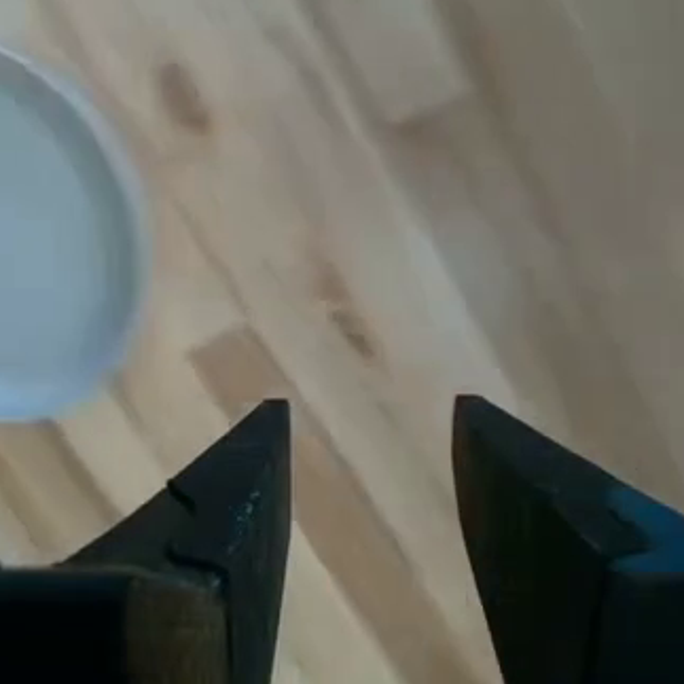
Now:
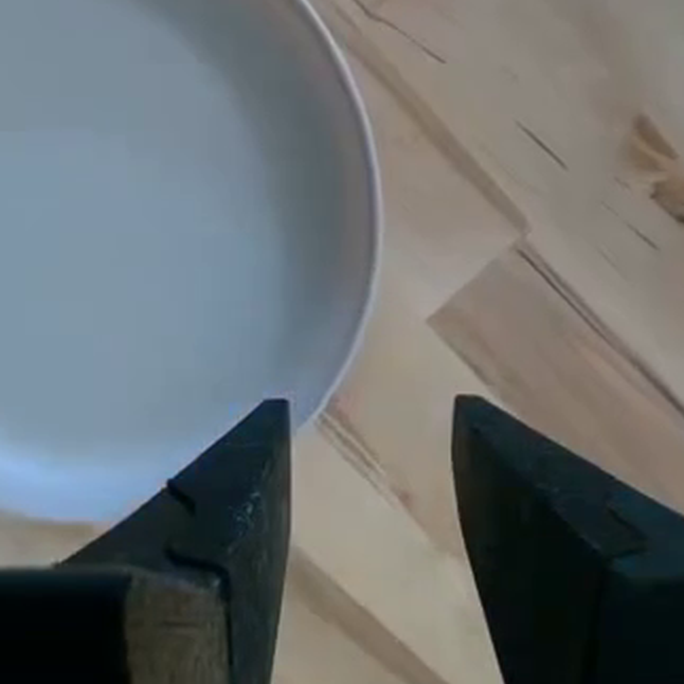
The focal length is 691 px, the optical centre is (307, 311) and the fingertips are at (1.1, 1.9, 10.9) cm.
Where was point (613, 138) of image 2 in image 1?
[310, 273]
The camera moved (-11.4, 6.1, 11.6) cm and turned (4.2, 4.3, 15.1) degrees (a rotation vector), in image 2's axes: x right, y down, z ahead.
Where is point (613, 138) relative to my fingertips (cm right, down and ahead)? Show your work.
In image 1: (310, 273)
Lens distortion: small
Corrected for the turn = (310, 273) rotated by (-4.2, -4.3, -15.1) degrees = (255, 330)
Parallax in x = 255 − 613 = -358 px
Pixels from centre = 255 − 307 = -52 px
Depth = (focal length × move right − pixels from centre × move ahead) ÷ parallax = (691 × (-11.4) − (-52) × 11.6) ÷ (-358) = (-7877.4 − (-603.2)) ÷ (-358) = -7274.2 ÷ (-358) = 20.3 cm
Right of the camera = (x − centre x) × depth ÷ focal length = (613 − 307) × 20.3 ÷ 691 = 9.0 cm
Down from the camera = (y − centre y) × depth ÷ focal length = (138 − 311) × 20.3 ÷ 691 = -5.1 cm
From the fingertips = (right, down, depth) − fingertips = (9.0, -5.1, 20.3) − (1.1, 1.9, 10.9) = (7.9, -7.0, 9.4) cm
Between the fingers? no
